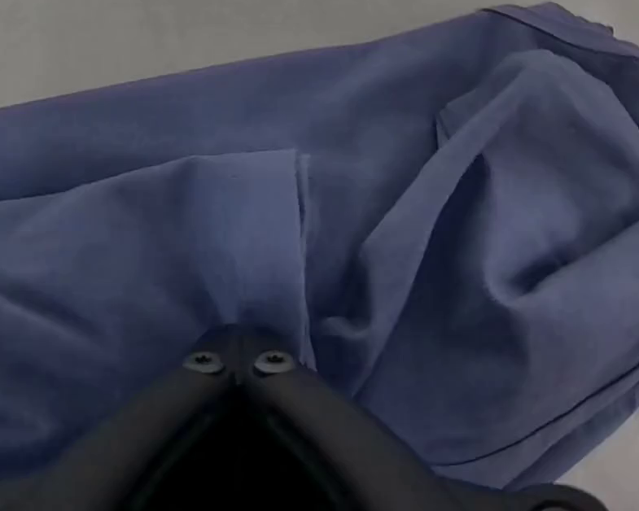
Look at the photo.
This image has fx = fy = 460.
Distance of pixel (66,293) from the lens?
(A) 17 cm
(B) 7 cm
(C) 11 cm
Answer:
(C)
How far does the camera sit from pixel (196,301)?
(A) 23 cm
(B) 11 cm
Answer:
(B)
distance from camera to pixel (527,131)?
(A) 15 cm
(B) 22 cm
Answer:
(A)
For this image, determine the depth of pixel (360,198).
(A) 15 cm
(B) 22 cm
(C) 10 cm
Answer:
(A)
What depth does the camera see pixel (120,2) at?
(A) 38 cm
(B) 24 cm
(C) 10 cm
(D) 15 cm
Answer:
(D)
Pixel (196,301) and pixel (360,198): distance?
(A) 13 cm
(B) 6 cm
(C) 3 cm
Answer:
(B)
